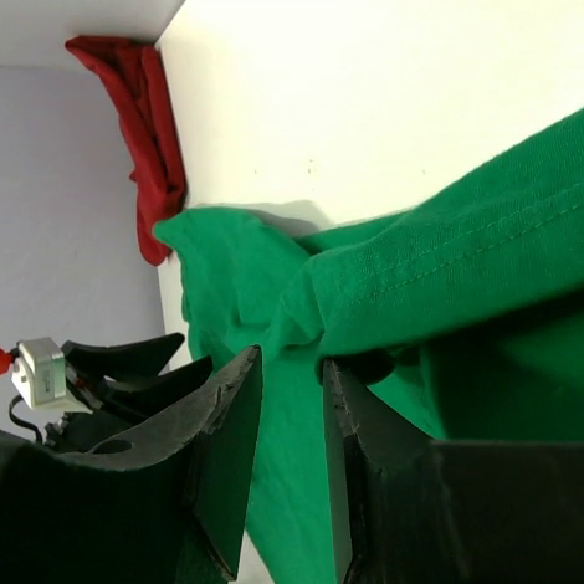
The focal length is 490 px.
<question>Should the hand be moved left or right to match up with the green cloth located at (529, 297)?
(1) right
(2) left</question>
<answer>1</answer>
